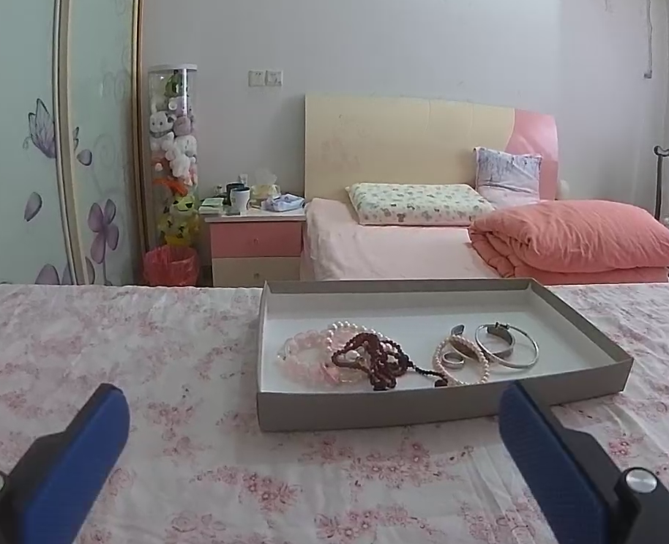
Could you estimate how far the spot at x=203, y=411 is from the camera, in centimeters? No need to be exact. approximately 32 centimeters
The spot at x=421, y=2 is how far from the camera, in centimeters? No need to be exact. approximately 212 centimeters
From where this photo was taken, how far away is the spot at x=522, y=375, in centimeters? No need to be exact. approximately 38 centimeters
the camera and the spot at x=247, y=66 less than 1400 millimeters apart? no
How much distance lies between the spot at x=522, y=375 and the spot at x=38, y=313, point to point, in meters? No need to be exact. approximately 0.53 meters
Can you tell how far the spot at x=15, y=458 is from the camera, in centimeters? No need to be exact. approximately 24 centimeters
